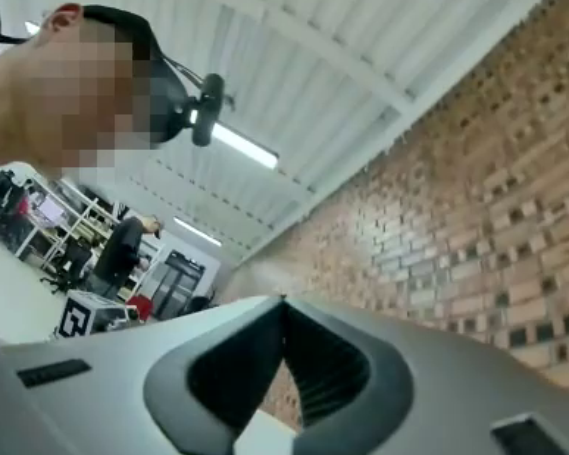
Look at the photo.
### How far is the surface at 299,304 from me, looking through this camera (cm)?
approximately 10.0 cm

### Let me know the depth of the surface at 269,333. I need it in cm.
approximately 9.5 cm

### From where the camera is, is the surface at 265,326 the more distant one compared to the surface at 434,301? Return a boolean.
false

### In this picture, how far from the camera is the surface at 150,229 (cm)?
approximately 192.6 cm

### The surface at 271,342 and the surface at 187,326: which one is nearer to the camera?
the surface at 187,326

